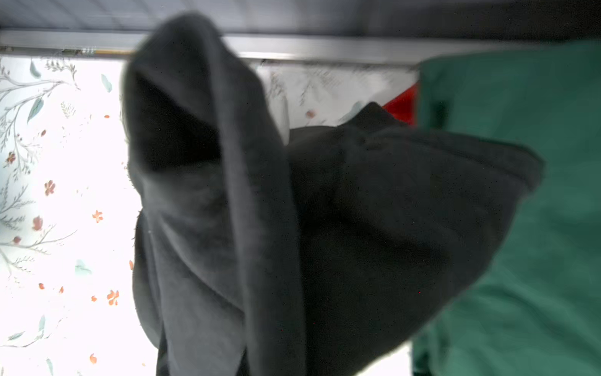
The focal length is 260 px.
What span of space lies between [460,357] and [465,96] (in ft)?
0.412

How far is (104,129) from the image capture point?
268 millimetres

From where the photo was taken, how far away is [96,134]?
10.58 inches

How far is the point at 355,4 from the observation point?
0.736 feet

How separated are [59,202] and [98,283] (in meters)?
0.099

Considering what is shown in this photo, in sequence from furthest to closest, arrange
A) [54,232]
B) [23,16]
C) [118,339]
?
[23,16], [54,232], [118,339]

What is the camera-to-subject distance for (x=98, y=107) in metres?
0.272

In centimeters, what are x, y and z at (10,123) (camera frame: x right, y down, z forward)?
(-35.2, -7.3, 28.7)

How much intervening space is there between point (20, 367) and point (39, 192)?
177 mm

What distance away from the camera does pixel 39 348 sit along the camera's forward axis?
0.253m

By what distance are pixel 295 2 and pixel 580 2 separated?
210 millimetres

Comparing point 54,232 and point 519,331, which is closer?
point 519,331

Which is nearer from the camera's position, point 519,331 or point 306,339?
point 306,339

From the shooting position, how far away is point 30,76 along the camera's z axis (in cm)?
28.9

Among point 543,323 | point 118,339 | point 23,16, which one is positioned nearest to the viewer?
point 543,323

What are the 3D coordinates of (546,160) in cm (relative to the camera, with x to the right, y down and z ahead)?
(12.0, -1.3, 13.5)

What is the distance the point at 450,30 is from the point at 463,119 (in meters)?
0.149

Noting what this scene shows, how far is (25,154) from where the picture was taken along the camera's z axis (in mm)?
279

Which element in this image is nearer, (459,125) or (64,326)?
(459,125)

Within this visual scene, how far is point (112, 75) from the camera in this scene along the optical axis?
0.273 m

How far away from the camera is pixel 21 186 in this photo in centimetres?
27.6

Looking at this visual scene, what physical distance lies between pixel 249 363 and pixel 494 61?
6.74 inches

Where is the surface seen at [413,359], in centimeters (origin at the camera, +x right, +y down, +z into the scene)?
(8.0, 11.5, 18.9)
